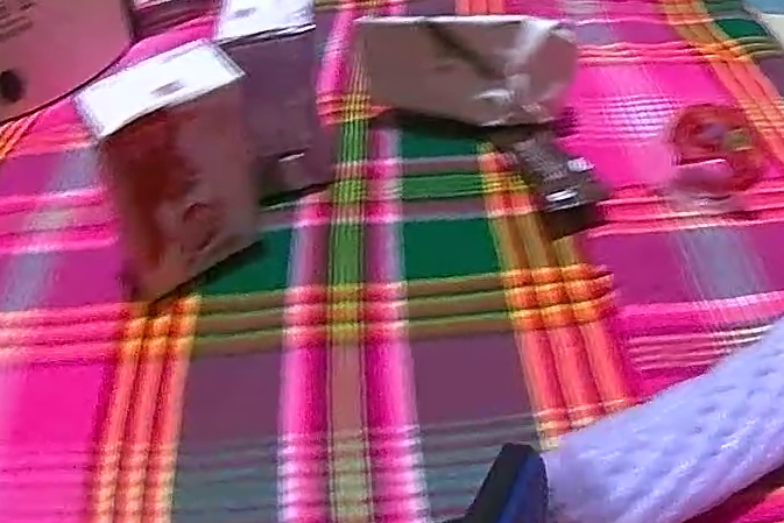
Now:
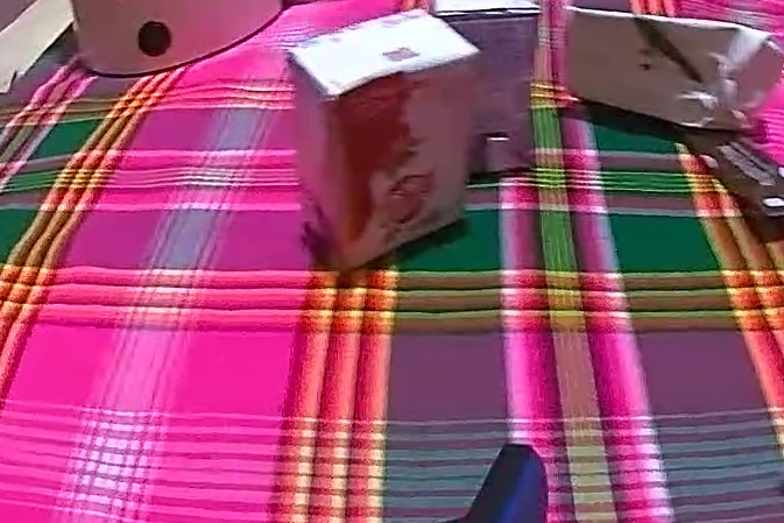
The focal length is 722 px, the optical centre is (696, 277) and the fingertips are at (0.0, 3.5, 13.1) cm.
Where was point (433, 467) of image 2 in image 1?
[216, 485]
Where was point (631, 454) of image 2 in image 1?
[395, 465]
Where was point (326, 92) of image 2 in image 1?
[100, 133]
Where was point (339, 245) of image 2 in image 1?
[142, 276]
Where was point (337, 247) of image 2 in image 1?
[141, 278]
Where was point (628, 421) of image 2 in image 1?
[395, 431]
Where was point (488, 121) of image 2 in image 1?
[273, 142]
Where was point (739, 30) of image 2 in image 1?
[525, 23]
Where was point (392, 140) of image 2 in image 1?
[171, 172]
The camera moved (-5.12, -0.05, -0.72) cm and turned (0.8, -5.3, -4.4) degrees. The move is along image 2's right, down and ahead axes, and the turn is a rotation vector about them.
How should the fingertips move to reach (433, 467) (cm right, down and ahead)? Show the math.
Match in image 1: (216, 485)
Lens distortion: too large to triangulate
Estimated depth ≈ 17.6 cm
Right of the camera ≈ -6.9 cm
Down from the camera ≈ 5.0 cm
Offset = (right, down, depth) − fingertips = (-6.9, 5.0, 17.6) − (0.0, 3.5, 13.1) = (-6.9, 1.5, 4.5) cm
Between the fingers? no
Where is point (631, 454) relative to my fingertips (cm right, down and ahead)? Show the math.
Match in image 1: (395, 465)
Lens distortion: too large to triangulate
Estimated depth ≈ 19.1 cm
Right of the camera = (x − centre x) × depth ÷ focal length = (631 − 696) × 19.1 ÷ 722 = -1.7 cm
Down from the camera = (y − centre y) × depth ÷ focal length = (454 − 277) × 19.1 ÷ 722 = 4.7 cm
Offset = (right, down, depth) − fingertips = (-1.7, 4.7, 19.1) − (0.0, 3.5, 13.1) = (-1.7, 1.2, 6.0) cm
Between the fingers? no
